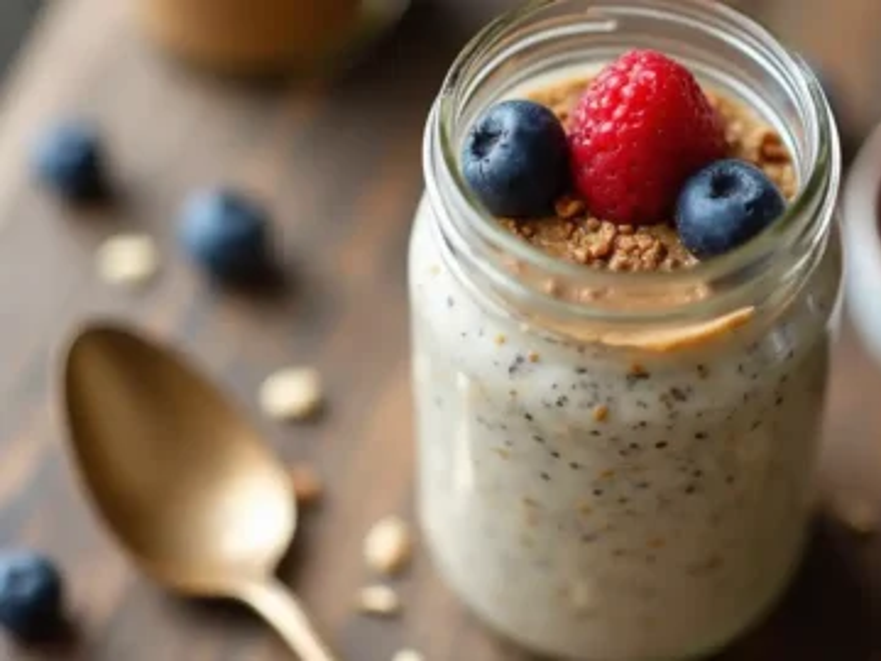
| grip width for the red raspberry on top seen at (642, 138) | 0.02m |
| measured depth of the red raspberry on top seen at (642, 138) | 0.39m |
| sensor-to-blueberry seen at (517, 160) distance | 0.39m |
